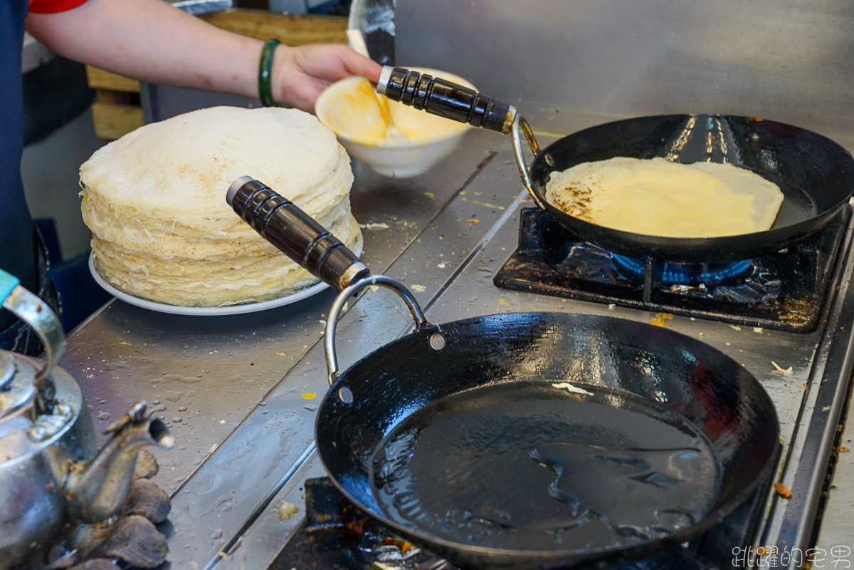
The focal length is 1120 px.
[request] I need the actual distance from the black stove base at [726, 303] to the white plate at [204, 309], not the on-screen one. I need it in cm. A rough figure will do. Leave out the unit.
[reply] 44
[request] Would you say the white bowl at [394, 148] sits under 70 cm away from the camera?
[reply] no
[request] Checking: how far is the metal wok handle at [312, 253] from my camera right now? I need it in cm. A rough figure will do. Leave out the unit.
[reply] 82
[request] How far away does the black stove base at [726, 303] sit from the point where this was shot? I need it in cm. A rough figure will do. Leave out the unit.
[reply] 96
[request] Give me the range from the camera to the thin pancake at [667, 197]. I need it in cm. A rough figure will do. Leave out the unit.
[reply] 103
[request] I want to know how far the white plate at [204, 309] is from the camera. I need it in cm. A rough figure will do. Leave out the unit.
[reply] 95
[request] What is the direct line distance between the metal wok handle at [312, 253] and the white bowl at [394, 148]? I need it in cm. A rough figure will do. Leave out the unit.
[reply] 30
